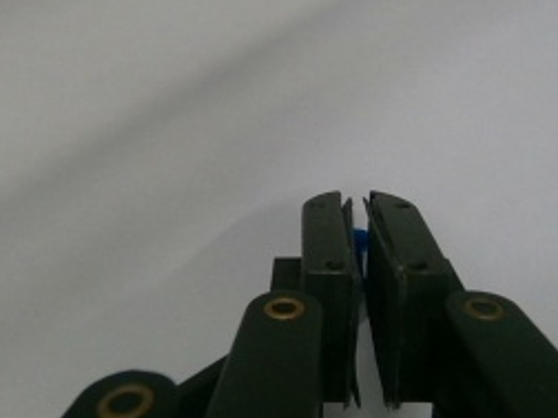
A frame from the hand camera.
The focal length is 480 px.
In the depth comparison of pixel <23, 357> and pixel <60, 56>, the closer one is pixel <23, 357>.
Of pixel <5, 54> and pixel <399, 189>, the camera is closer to pixel <399, 189>.
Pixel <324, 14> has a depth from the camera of 146mm.
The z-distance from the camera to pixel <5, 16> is 148mm.
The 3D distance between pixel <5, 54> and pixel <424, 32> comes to 123mm.
